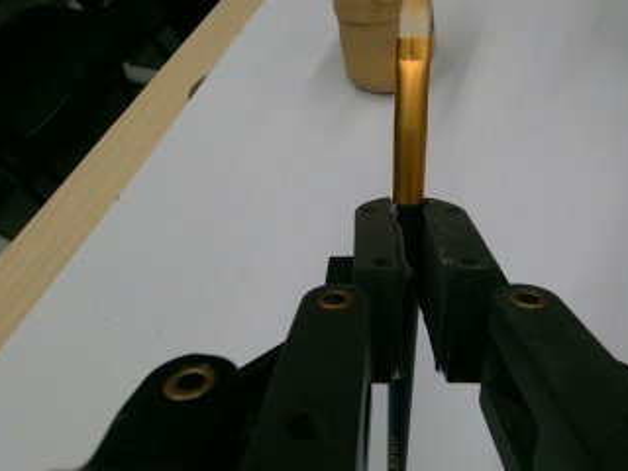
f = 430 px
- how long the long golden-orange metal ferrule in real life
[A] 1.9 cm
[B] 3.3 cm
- B
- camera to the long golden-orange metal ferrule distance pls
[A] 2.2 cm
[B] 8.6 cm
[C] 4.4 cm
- B
